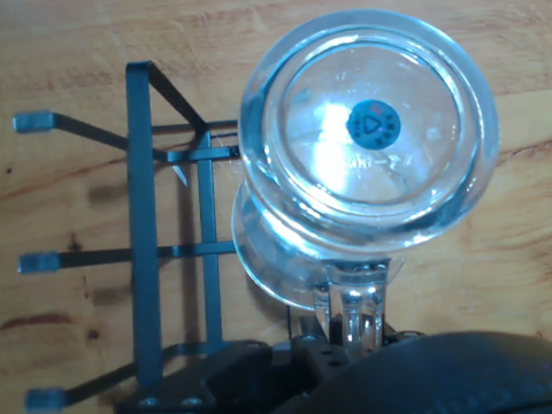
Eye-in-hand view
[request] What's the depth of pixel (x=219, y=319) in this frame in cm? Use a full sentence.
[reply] Pixel (x=219, y=319) is at a depth of 41.0 cm.
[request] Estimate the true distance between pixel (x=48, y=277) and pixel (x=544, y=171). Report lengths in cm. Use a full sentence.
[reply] Measured in 3D, the distance from pixel (x=48, y=277) to pixel (x=544, y=171) is 40.2 cm.
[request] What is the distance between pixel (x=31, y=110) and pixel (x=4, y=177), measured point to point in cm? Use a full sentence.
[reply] Taking depth into account, pixel (x=31, y=110) and pixel (x=4, y=177) are 6.2 cm apart.
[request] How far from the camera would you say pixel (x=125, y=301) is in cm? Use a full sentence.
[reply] From the viewpoint of this photo, pixel (x=125, y=301) is 42.0 cm away.
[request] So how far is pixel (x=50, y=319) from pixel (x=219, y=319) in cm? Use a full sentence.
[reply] The actual distance between pixel (x=50, y=319) and pixel (x=219, y=319) is close to 14.2 cm.
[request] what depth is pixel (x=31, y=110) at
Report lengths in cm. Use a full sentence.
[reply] Relative to the camera, pixel (x=31, y=110) sits at a depth of 44.4 cm.
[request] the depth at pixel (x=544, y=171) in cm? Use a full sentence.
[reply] Relative to the camera, pixel (x=544, y=171) sits at a depth of 40.7 cm.
